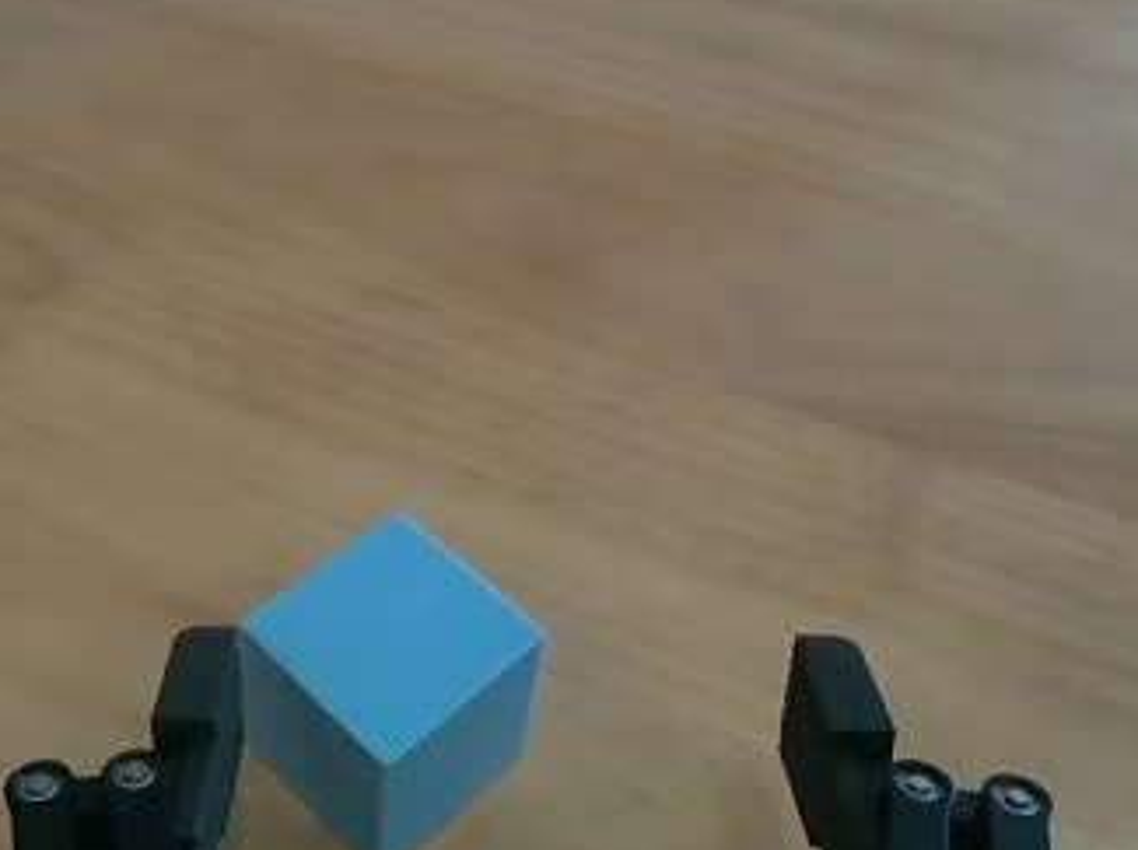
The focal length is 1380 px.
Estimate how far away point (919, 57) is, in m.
0.370
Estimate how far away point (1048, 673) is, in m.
0.224
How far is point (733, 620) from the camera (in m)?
0.228
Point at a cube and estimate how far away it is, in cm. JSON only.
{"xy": [386, 683], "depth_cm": 17.9}
